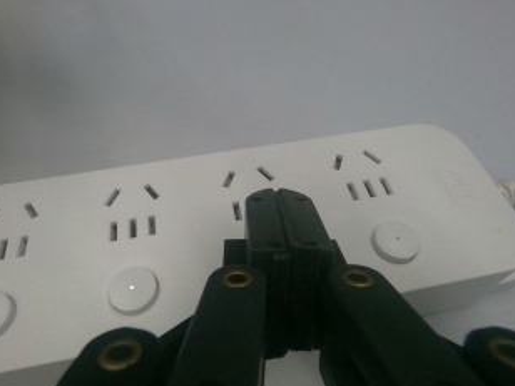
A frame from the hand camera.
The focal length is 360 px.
Q1. What camera-frame translation would place the white power strip @ <54, 259> exactly where the round button @ <132, 293> is (left/right, up/down, forward/back)?
A1. Right by 2.8cm; down by 0.8cm; back by 0.9cm.

Q2. Is the round button narrower than a width of 2.6cm?
A2. Yes.

